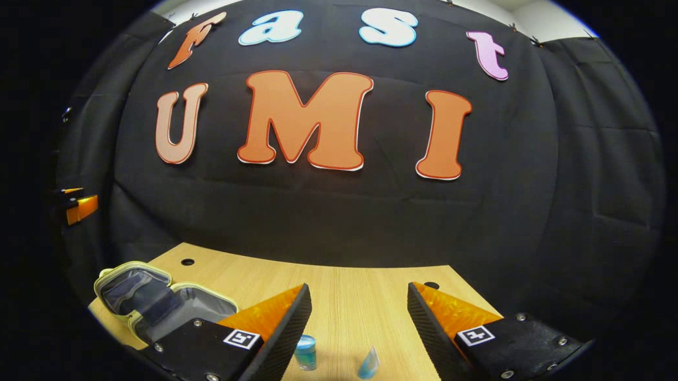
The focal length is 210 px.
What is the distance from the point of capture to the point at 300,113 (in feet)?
1.765

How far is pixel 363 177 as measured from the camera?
1.970ft

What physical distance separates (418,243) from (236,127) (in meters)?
0.728

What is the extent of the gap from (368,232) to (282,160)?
36.6 cm

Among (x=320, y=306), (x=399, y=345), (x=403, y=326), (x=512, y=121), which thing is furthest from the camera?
(x=512, y=121)

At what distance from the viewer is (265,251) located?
68.6 centimetres

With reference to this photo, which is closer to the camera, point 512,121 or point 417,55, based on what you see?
point 417,55

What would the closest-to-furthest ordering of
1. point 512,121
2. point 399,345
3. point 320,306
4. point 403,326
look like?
1. point 399,345
2. point 403,326
3. point 320,306
4. point 512,121

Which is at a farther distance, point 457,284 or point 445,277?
point 445,277

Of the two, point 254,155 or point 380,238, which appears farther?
point 380,238

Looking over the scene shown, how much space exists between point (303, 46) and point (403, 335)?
935mm

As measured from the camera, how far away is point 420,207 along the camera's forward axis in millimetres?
628

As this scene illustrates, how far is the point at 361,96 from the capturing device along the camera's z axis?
526 millimetres

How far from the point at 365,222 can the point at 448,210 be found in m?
0.285

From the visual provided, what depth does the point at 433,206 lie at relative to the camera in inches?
24.74

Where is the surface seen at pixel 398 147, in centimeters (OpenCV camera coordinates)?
(17.0, -14.1, 57.4)

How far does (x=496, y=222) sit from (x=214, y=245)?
1088 millimetres

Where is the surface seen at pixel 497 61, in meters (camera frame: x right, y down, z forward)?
(0.603, -0.587, 0.480)

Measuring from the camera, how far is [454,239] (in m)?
0.668

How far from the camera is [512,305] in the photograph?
0.616 m

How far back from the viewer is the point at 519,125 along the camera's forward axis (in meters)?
0.544

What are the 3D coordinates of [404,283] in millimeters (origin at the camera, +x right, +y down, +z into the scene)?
(213, 350, 607)

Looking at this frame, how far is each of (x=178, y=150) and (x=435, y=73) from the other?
89.8 centimetres
